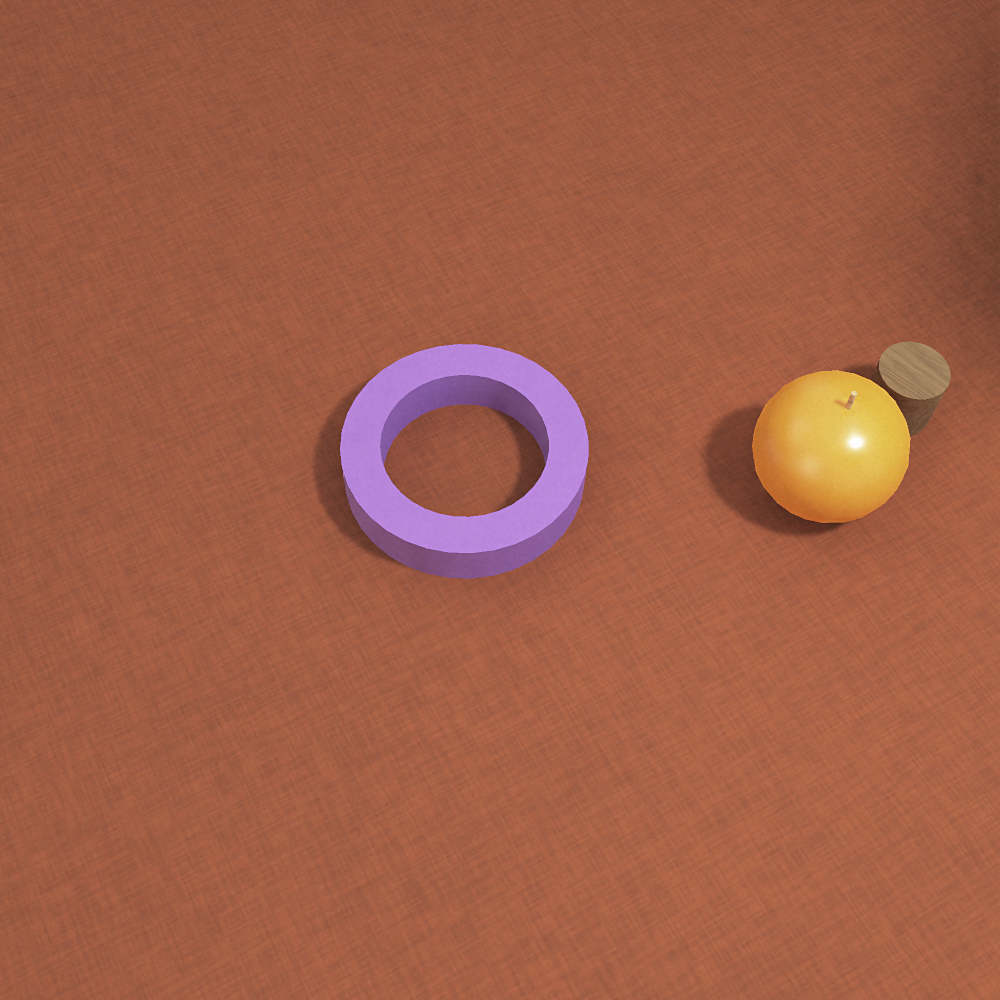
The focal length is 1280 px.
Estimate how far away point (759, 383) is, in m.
0.626
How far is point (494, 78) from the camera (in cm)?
73.1
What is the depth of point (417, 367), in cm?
59.7
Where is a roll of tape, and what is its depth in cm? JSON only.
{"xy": [465, 385], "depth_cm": 60.3}
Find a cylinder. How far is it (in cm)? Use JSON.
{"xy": [913, 380], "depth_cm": 58.9}
